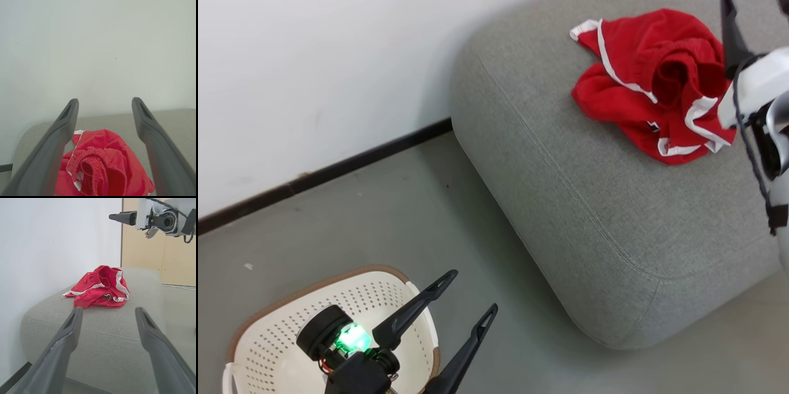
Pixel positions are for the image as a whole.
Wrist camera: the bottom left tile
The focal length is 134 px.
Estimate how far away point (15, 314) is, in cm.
54.3
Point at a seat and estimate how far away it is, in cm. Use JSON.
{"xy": [106, 334], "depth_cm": 39.8}
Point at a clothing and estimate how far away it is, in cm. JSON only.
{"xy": [98, 290], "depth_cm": 46.0}
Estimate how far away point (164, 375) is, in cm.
6.1
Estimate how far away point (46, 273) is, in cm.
67.3
